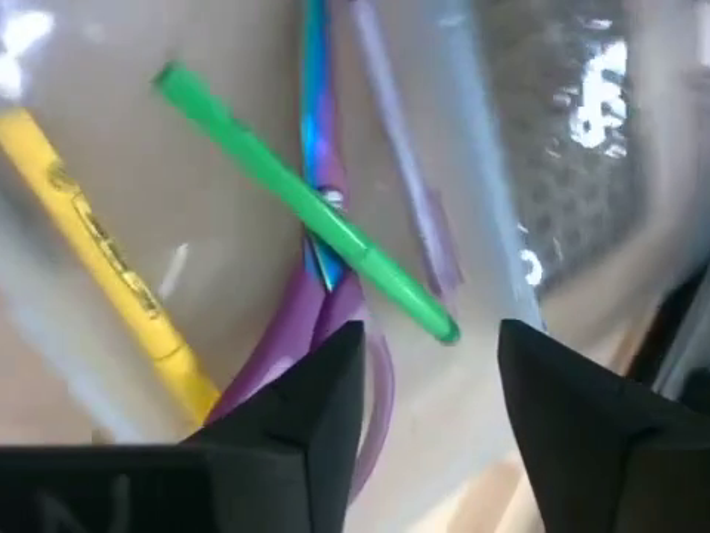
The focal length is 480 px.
Between pixel <570, 86> and the green marker @ <296, 200>, which is nearer the lens?
A) pixel <570, 86>
B) the green marker @ <296, 200>
Answer: B) the green marker @ <296, 200>
Which of these is closer to the viewer: the yellow marker @ <95, 253> or pixel <500, 160>?
A) pixel <500, 160>
B) the yellow marker @ <95, 253>
Answer: B) the yellow marker @ <95, 253>
Checking: how far is the box @ <138, 181> from my camera right now?
A) 1.373 m
B) 0.154 m
C) 0.662 m
D) 0.319 m
Answer: B) 0.154 m
What's the distance to pixel <218, 193> from the camera position?
A) 0.080 m
B) 0.165 m
C) 0.039 m
Answer: B) 0.165 m
Need depth of pixel <102, 40> from the camera.
A) 0.140 m
B) 0.066 m
Answer: A) 0.140 m
Is pixel <323, 356> nearer to the camera than pixel <508, 160>, or the other way round?
A) pixel <323, 356>
B) pixel <508, 160>
Answer: A) pixel <323, 356>
What distance is there between the box @ <138, 181> and the green marker @ <296, 200>?
A) 0.048 m
B) 0.030 m
Answer: A) 0.048 m
Distance of pixel <607, 98> from the lens?
A) 0.063 m
B) 0.149 m
C) 0.097 m
D) 0.228 m
Answer: D) 0.228 m
